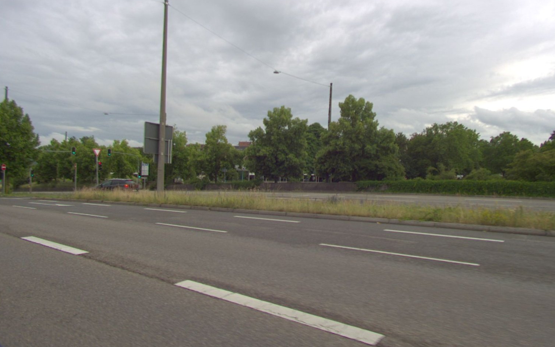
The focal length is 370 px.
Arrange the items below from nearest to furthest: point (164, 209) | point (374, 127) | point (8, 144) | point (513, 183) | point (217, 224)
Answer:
point (217, 224) → point (164, 209) → point (513, 183) → point (374, 127) → point (8, 144)

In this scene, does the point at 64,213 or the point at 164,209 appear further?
the point at 164,209

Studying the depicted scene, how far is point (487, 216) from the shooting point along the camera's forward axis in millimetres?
11239

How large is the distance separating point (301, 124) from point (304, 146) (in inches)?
100

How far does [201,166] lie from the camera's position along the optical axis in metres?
49.2

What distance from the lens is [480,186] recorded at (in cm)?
2900

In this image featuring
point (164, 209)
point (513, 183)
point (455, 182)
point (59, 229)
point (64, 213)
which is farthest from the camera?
point (455, 182)

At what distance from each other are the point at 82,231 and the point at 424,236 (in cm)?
919

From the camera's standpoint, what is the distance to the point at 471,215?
11743 mm

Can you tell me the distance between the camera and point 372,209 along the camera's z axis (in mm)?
15034

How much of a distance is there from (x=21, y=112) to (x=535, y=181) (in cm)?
4981

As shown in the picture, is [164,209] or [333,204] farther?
[164,209]

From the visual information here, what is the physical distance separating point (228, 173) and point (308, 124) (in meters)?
12.8

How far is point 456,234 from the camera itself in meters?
10.3

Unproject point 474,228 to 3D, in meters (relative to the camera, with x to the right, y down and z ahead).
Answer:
(6.01, 1.62, 11.08)

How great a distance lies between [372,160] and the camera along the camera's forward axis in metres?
35.7

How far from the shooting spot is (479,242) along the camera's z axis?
900 centimetres

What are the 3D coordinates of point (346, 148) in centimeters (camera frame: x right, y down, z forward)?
(654, -232, 3468)

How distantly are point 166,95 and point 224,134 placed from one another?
27448 millimetres

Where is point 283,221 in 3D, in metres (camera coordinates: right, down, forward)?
(0.24, 1.69, 13.38)

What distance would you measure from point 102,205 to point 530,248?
20.6 metres

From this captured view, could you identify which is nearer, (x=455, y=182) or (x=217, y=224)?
(x=217, y=224)

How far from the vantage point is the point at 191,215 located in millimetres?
15421
